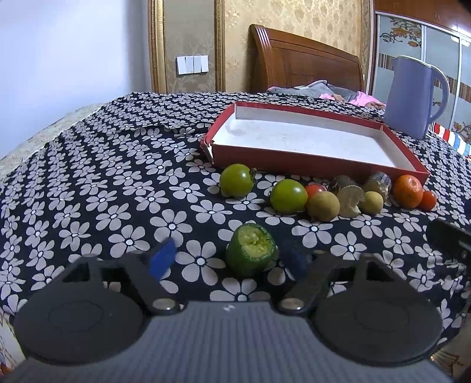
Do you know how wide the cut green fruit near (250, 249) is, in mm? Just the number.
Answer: 35
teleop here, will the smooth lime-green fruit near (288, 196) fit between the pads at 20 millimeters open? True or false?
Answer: False
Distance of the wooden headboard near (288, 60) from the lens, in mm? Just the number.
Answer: 1244
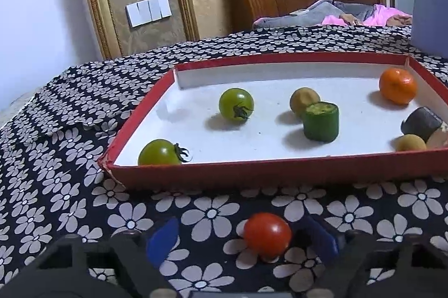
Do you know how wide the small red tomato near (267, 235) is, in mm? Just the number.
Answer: 27
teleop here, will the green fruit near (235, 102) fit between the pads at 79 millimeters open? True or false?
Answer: True
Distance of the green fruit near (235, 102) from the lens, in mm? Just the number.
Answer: 247
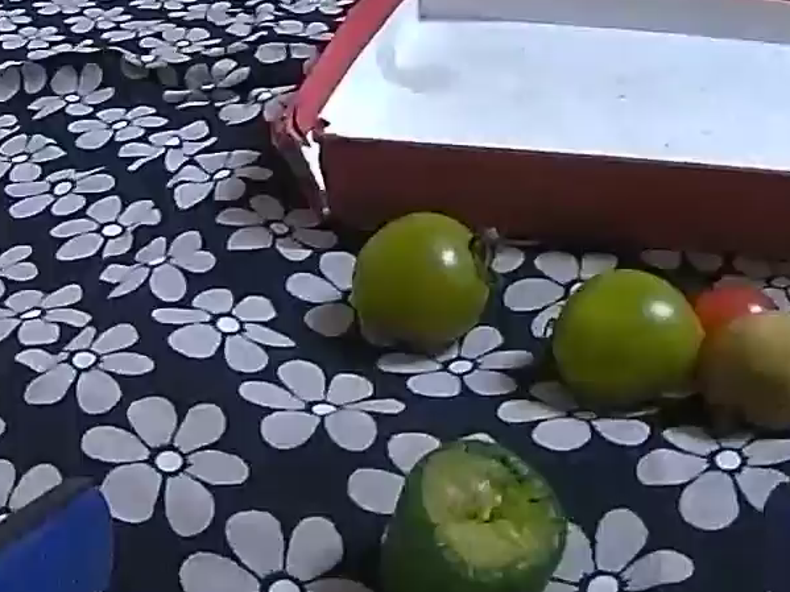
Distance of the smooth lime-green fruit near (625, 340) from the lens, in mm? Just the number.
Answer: 220
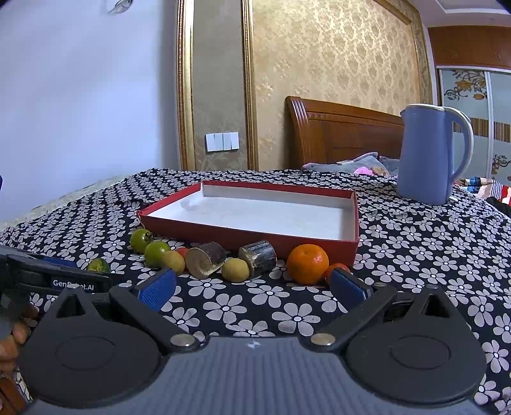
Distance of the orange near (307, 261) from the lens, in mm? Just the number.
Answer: 227
